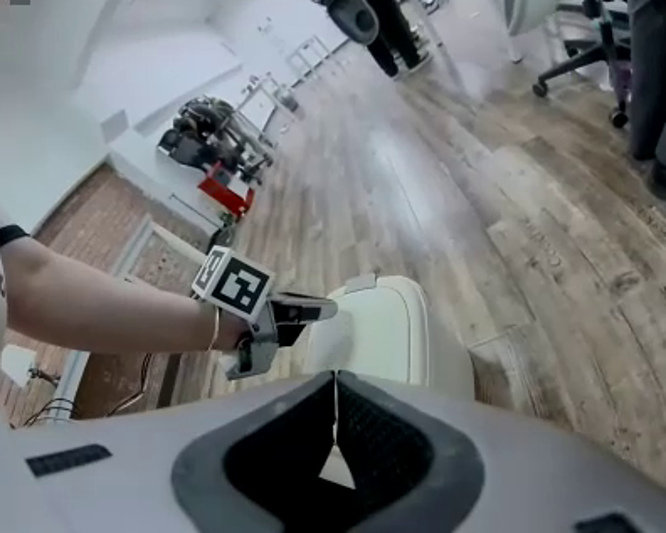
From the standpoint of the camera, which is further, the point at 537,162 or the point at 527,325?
the point at 537,162

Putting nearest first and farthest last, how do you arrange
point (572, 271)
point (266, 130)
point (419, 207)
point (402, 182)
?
point (572, 271), point (419, 207), point (402, 182), point (266, 130)

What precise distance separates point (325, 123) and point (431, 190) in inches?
75.20

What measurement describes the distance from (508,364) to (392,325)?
1.360ft

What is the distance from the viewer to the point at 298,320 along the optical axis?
0.33 m

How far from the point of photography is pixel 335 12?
4.229 feet

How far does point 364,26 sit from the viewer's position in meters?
1.34

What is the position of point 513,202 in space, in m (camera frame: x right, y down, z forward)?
(0.595, -0.203, 0.712)

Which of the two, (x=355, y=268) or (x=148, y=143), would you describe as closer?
(x=355, y=268)

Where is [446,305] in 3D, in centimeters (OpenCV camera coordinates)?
(34.2, 12.0, 72.7)

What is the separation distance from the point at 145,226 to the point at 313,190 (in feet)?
3.60

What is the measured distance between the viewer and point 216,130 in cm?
240.2

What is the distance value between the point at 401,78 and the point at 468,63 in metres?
0.68

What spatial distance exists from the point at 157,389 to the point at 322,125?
2808mm

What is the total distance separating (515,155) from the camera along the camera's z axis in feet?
2.54

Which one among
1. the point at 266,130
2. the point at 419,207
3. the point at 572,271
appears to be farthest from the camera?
the point at 266,130

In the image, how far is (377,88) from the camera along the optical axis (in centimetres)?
203.3

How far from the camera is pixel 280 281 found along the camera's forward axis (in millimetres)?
1415

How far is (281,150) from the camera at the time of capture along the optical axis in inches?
115.96

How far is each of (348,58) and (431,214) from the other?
15.572 feet

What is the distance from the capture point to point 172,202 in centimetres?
226.9

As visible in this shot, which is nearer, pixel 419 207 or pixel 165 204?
pixel 419 207

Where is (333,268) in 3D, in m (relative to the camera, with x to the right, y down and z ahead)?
(0.004, 0.008, 1.163)
